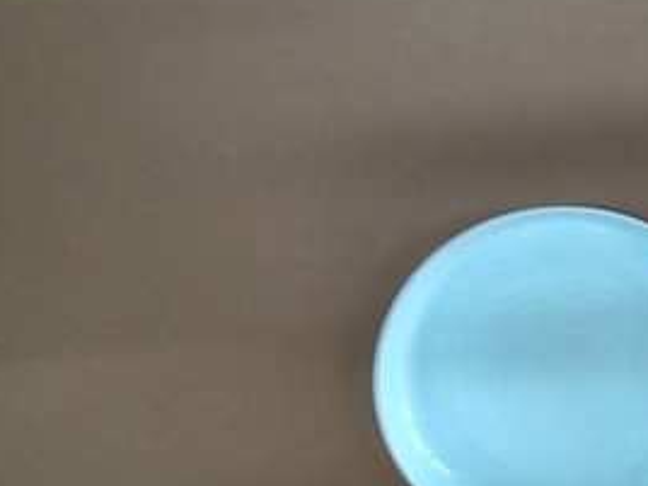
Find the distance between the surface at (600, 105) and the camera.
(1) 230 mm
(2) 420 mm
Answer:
(2)
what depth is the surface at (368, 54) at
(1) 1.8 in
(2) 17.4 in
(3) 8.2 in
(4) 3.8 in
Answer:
(2)
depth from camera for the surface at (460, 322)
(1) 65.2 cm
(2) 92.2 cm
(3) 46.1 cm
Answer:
(3)
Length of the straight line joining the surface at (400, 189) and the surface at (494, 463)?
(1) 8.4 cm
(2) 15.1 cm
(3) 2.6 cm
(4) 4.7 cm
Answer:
(2)
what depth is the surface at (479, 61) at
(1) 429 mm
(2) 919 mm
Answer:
(1)
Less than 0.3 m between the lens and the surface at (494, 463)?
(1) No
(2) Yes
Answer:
(1)
